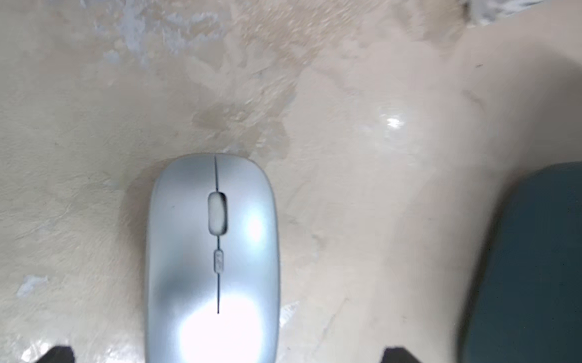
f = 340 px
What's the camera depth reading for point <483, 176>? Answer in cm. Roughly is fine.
21 centimetres
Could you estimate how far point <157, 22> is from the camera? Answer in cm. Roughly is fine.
14 centimetres
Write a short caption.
A computer mouse rests on a shiny, worn beige surface.
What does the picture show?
A silver computer mouse lies on a glossy, scuffed beige surface, with a dark rounded object partly visible at the right and a whitish item at the top edge.
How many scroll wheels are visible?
Just one.
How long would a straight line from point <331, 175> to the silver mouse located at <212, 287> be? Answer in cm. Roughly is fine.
8 centimetres
